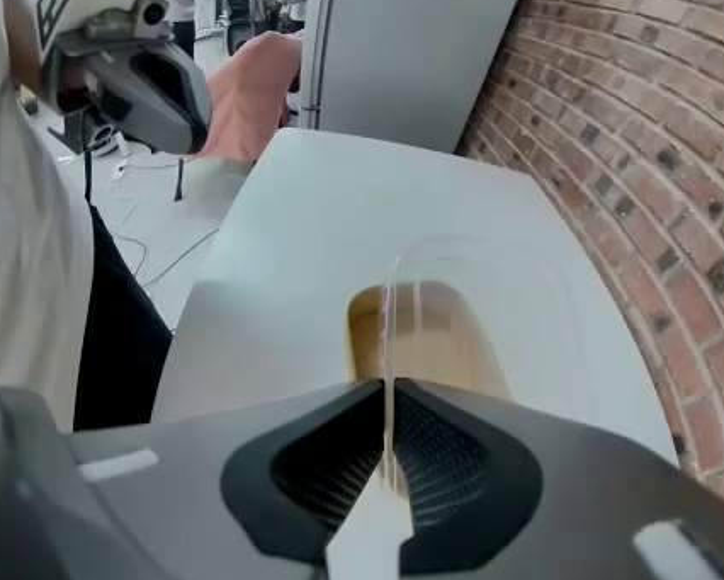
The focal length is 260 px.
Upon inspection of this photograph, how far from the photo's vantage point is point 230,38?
135.4cm

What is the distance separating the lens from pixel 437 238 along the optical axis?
0.341 metres

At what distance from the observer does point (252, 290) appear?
26.3cm

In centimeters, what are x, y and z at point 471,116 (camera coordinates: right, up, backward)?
(40.6, 65.4, -78.0)

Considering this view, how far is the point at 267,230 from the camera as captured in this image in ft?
1.014

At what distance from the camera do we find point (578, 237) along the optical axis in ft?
1.306

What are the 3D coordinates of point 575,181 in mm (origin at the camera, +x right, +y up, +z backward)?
(437, 216, -390)

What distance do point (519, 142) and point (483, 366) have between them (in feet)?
2.158

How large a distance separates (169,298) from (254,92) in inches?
38.35

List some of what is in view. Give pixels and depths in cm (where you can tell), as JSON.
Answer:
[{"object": "yellow tray", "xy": [451, 334], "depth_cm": 24.9}, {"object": "clear lid", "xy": [391, 308]}]

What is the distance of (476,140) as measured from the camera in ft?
2.500

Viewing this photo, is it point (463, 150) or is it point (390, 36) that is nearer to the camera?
point (390, 36)

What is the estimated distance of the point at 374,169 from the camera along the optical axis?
0.415 meters

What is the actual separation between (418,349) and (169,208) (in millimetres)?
1719

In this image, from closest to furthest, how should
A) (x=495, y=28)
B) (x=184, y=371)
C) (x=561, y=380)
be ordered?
(x=184, y=371), (x=561, y=380), (x=495, y=28)

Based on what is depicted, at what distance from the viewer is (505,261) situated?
1.100 feet

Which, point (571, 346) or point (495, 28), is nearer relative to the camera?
point (571, 346)

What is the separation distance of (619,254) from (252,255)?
0.568 metres
